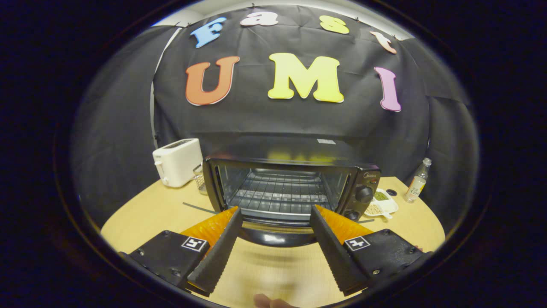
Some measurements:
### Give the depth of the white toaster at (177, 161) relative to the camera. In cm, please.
around 37.6 centimeters

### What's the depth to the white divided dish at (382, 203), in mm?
around 297 millimeters

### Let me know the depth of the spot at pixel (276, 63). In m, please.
around 0.448 meters

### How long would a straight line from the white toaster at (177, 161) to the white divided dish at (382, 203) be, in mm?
around 678 millimeters

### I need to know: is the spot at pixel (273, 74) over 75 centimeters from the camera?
nope

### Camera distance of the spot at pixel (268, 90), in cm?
around 48.5 centimeters

